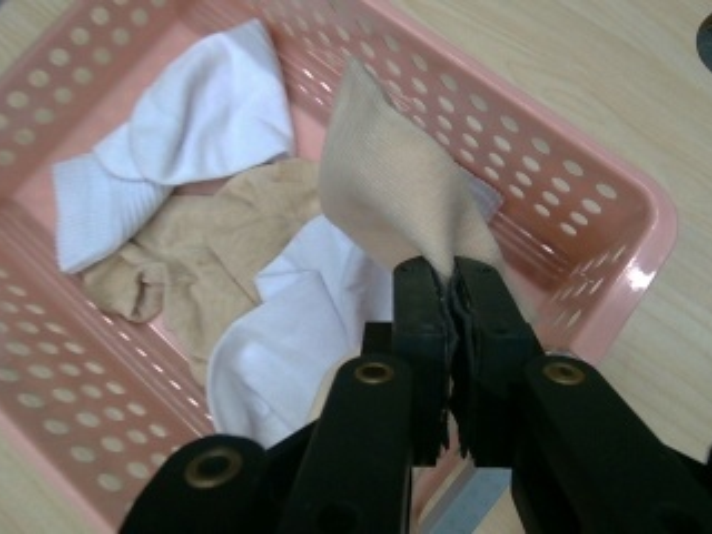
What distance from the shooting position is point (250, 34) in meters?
0.271

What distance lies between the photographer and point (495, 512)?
0.222m

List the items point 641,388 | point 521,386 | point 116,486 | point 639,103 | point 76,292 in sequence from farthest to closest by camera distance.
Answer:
point 76,292, point 639,103, point 641,388, point 116,486, point 521,386

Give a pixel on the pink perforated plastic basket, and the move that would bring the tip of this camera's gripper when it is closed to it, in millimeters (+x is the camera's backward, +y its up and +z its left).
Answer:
[608,223], offset (-77, 24, -84)

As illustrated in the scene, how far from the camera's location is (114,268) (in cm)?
26.3

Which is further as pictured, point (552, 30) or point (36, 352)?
point (552, 30)

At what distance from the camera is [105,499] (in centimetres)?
17.5

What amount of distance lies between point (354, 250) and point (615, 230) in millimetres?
106

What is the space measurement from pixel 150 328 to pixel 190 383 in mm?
37

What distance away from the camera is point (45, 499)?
0.258m

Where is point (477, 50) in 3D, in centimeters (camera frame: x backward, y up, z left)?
(-26.7, 12.3, -6.9)

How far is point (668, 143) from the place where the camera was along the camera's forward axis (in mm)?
241

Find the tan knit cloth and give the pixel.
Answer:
(403, 183)

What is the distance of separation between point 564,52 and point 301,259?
186 millimetres

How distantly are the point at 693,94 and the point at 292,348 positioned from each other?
24.8cm

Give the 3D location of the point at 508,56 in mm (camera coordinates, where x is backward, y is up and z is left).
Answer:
(-264, 118, -86)

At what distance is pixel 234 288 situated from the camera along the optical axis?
24.7 centimetres

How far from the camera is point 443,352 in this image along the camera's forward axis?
0.079m

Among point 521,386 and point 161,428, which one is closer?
point 521,386
